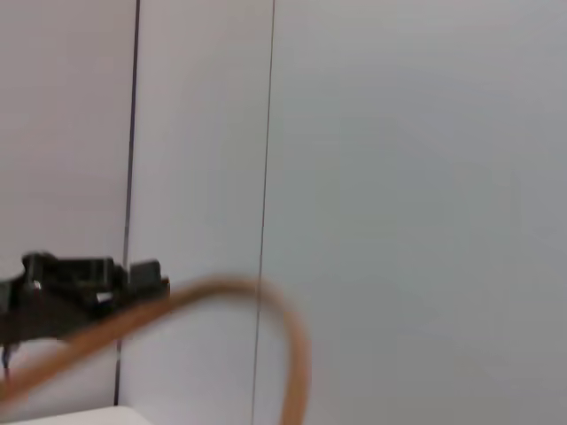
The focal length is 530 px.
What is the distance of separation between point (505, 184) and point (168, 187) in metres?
0.539

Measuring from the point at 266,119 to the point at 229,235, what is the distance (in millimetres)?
152

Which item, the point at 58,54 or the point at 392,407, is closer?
the point at 392,407

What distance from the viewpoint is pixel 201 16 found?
2.402 ft

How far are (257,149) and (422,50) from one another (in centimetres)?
24.1

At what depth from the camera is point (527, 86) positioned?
1.182 ft

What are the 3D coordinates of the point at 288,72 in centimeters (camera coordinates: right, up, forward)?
(-0.1, 15.2, 57.5)

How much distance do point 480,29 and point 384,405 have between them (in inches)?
12.05

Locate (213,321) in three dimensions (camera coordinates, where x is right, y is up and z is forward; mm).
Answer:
(-96, -137, 681)

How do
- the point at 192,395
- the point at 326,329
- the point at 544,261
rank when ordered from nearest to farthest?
the point at 544,261 < the point at 326,329 < the point at 192,395

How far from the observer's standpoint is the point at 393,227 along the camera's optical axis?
451 mm

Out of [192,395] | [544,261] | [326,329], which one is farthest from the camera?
[192,395]

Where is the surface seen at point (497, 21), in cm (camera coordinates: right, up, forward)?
(14.5, 13.5, 37.9)

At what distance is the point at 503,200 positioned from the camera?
1.222 feet

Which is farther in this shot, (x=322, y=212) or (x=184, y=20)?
(x=184, y=20)

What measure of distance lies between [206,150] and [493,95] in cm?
41.6

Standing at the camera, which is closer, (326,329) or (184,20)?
(326,329)

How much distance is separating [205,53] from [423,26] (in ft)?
1.219

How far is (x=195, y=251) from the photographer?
72.8 centimetres

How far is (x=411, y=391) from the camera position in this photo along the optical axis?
431mm

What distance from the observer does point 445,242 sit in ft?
1.343

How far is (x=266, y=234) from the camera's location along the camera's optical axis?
23.54 inches

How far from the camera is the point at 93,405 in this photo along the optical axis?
883 mm
